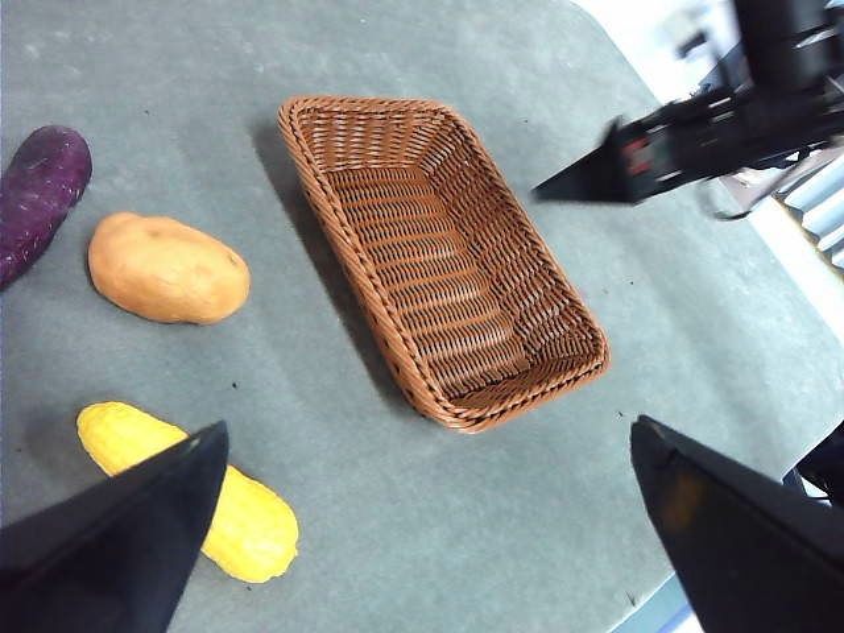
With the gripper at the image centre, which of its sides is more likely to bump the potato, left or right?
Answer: left
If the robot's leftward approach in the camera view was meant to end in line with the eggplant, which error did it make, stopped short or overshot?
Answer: stopped short
